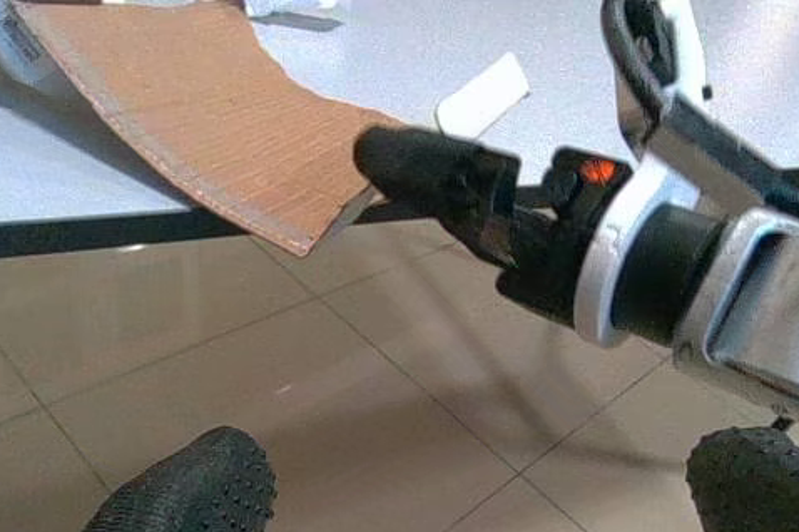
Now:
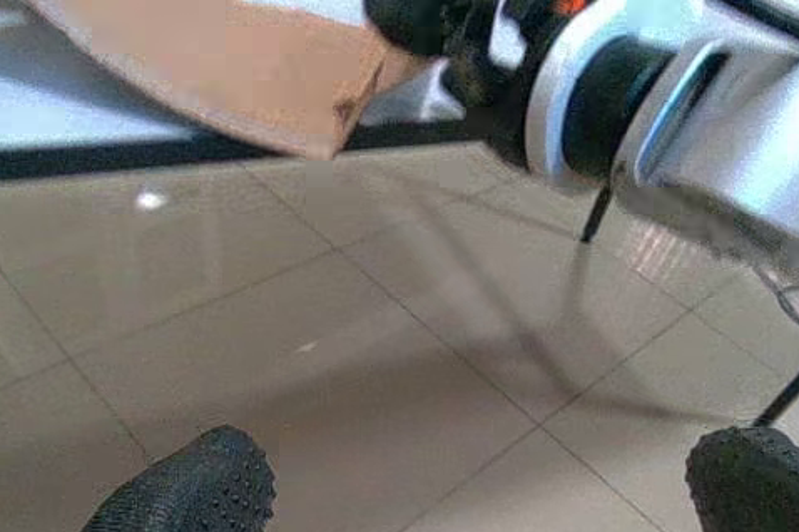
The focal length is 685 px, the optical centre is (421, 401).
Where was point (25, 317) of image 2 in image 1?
out of view
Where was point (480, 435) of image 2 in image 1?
[460, 484]
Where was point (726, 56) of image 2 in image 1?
moved
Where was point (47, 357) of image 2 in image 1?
[20, 402]
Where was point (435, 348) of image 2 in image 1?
[415, 395]
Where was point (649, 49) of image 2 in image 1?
moved
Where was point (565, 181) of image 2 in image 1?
moved
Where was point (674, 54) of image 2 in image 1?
moved
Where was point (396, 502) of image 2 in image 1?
out of view
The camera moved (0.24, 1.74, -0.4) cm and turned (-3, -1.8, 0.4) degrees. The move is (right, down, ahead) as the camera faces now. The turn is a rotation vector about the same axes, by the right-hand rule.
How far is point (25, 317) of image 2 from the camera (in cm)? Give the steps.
Same point in image 1: out of view, so can't triangulate
Depth by eye ≈ 97.4 cm
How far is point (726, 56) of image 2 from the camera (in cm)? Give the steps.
Same point in image 1: it moved, so can't triangulate
Depth by eye ≈ 18.4 cm
